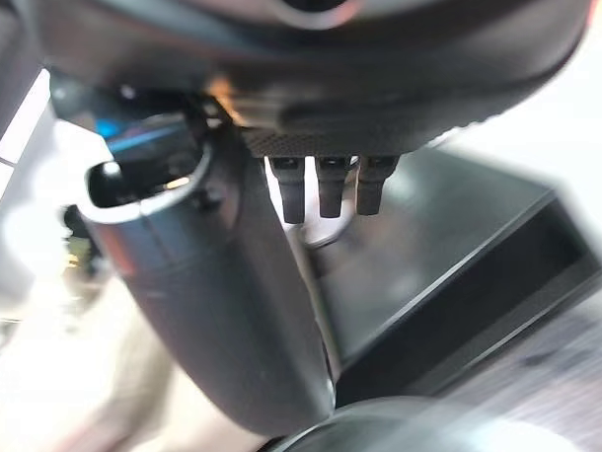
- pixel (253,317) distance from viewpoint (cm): 6.8
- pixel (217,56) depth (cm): 4.5
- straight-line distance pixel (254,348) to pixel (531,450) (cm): 13.1
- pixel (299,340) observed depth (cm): 8.1
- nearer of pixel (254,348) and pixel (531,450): pixel (254,348)
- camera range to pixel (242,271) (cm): 6.2
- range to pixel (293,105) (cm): 5.4
